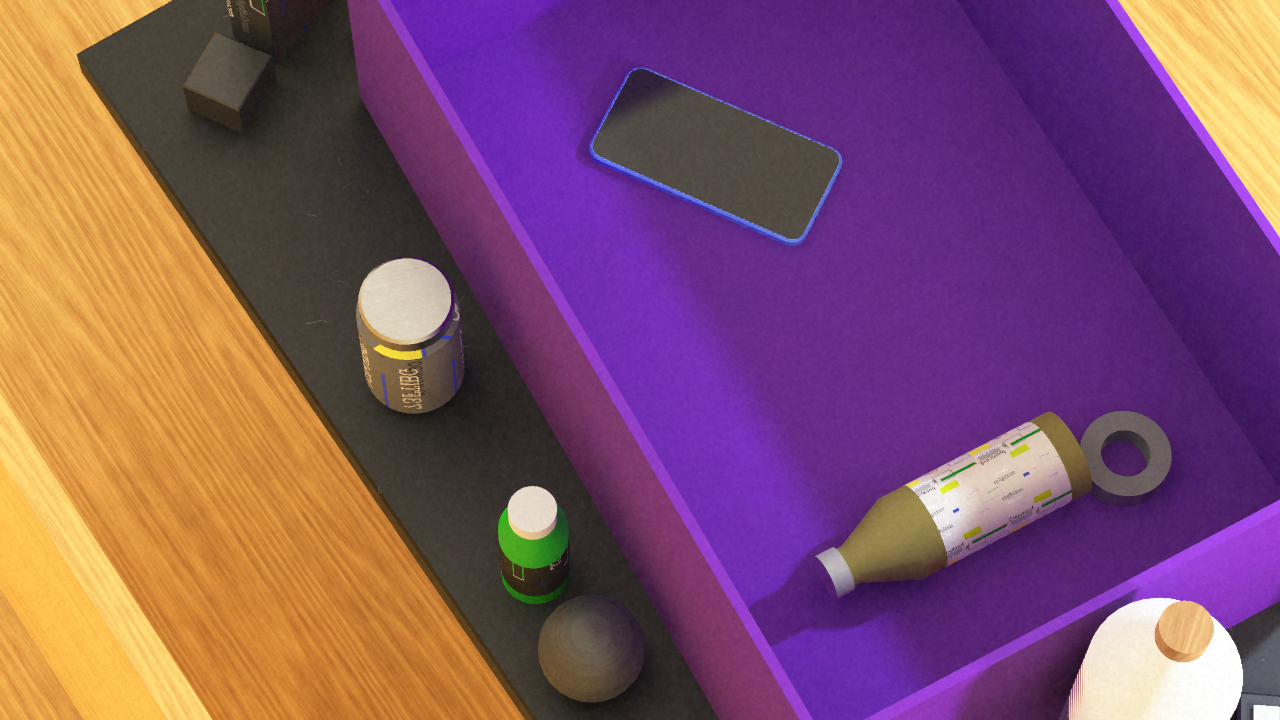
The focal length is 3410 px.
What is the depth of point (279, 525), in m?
2.871
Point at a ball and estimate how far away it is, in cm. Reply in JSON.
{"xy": [591, 648], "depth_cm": 208.5}
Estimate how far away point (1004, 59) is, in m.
2.305
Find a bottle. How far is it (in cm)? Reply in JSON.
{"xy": [961, 507], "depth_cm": 213.0}
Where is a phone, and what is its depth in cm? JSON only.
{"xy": [716, 156], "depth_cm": 228.0}
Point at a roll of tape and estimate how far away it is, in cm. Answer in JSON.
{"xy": [1135, 435], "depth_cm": 219.6}
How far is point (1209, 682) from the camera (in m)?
1.869
